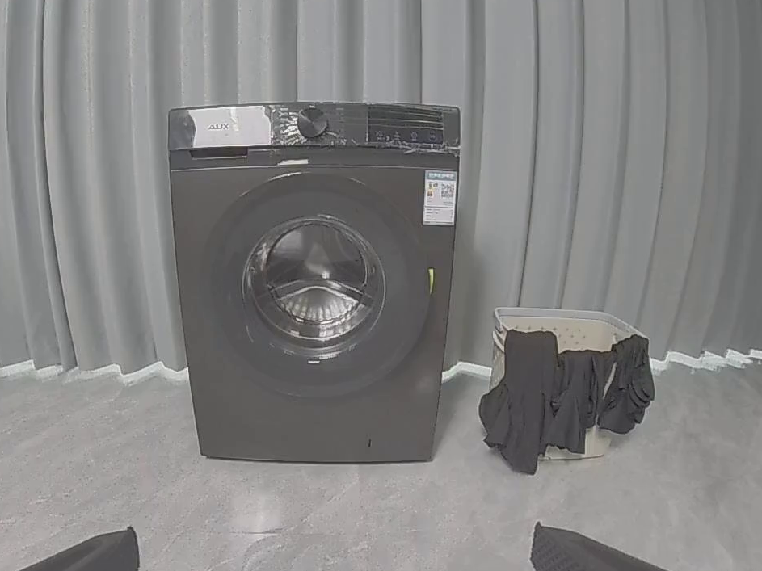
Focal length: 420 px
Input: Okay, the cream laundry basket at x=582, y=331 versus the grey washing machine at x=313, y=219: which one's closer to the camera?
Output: the grey washing machine
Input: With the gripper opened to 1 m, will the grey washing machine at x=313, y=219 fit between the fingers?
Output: yes
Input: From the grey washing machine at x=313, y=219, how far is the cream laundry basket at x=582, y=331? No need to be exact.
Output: around 88 cm
